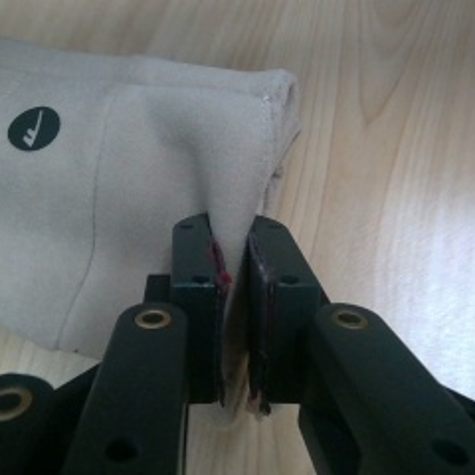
the round black logo at pixel 36,125 width: 17 mm
depth of the round black logo at pixel 36,125: 143 mm
